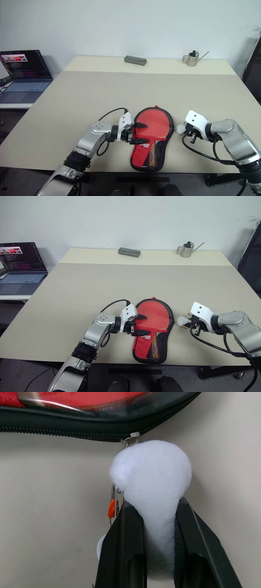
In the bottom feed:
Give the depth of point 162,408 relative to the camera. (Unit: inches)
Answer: 4.4 inches
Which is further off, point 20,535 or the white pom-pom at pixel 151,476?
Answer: point 20,535
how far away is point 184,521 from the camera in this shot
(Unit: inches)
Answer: 2.5 inches
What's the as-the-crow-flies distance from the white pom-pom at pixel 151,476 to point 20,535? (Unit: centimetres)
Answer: 9.3 centimetres
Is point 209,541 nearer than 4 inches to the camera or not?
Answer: yes
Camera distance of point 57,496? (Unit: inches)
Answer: 4.7 inches
